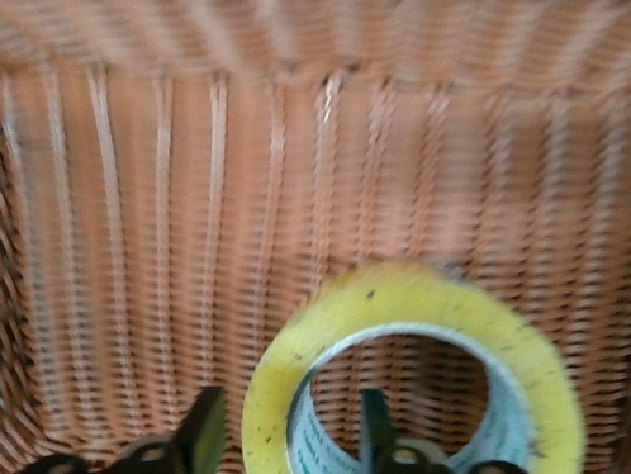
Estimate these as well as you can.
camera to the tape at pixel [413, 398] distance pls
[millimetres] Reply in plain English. Approximately 218 millimeters.
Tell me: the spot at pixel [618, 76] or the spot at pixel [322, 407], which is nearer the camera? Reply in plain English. The spot at pixel [618, 76] is closer.
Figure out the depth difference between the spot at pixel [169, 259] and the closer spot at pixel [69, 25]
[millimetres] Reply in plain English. by 35 millimeters
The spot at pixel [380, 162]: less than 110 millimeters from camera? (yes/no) no
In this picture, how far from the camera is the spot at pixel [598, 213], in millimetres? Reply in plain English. Roughly 193 millimeters from the viewpoint.
